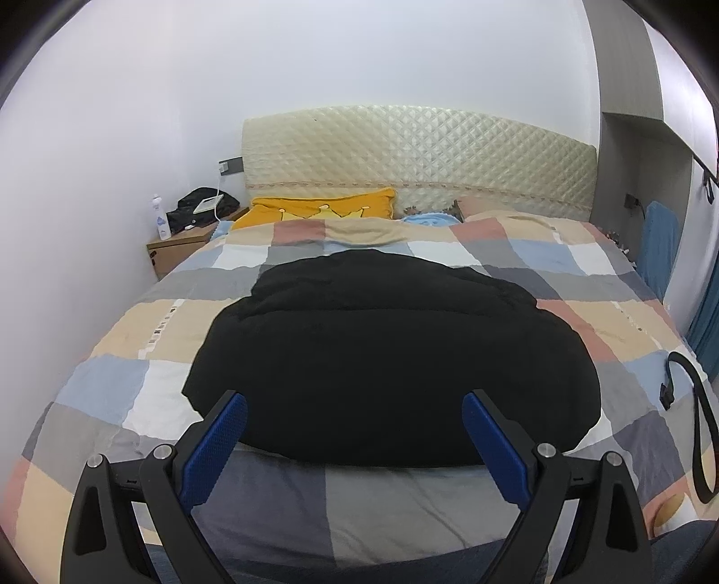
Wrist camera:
Q: Find a yellow crown-print pillow. Give the pixel, then the depth in inches. It may not be in the frame, in which case answer NOT_FOUND.
A: (324, 211), 37 inches
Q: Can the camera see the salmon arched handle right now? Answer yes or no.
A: no
Q: Distance from camera to the quilted cream headboard at pixel (418, 148): does it exceed 80 inches? Answer yes or no. It may not be in the frame, in which case answer NOT_FOUND.
A: no
